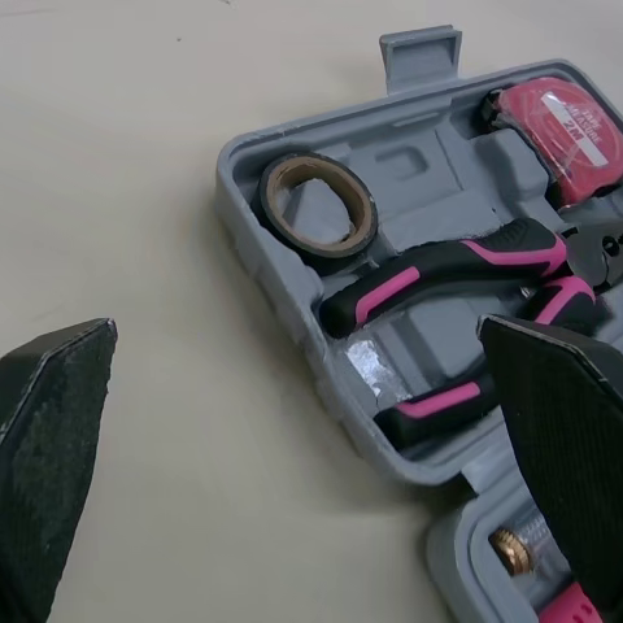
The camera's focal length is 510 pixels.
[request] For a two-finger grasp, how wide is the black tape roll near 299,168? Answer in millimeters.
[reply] 44 mm wide.
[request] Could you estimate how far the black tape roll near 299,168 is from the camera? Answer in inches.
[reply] The depth is 7.0 in.
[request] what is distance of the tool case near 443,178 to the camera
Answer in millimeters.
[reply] Looks like 203 mm.
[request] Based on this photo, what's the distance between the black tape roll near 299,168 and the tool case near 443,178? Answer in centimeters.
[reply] It comes to 6.4 cm.
